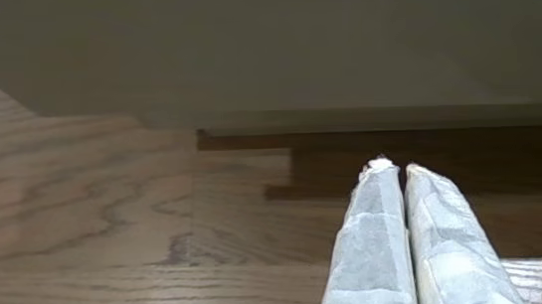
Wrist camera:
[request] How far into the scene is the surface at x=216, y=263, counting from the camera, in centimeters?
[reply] 86.9 centimetres
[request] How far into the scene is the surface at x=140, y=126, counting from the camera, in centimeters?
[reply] 95.3 centimetres
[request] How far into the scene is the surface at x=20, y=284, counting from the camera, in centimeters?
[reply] 90.8 centimetres
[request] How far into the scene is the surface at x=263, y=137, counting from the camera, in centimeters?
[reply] 91.8 centimetres
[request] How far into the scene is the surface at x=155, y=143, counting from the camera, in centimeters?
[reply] 93.9 centimetres
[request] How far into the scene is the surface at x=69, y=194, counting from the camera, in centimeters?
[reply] 93.7 centimetres
